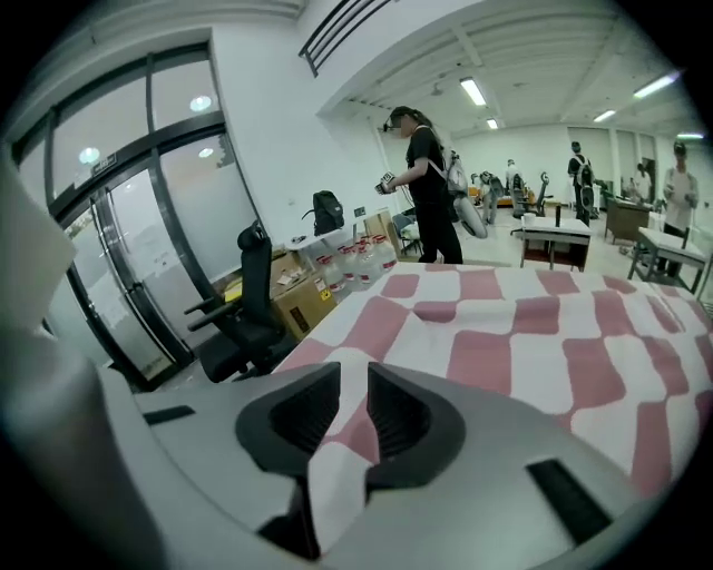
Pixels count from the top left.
the spot at pixel x=289, y=275 or the spot at pixel x=277, y=311 in front: the spot at pixel x=277, y=311
distance from camera to the spot at pixel x=470, y=216: 3.9 ft
distance between the spot at pixel x=289, y=275 and the spot at pixel x=311, y=232: 2.5 ft
the spot at pixel x=342, y=277 observed depth: 6.1 ft
the spot at pixel x=257, y=290 depth: 3.3 ft
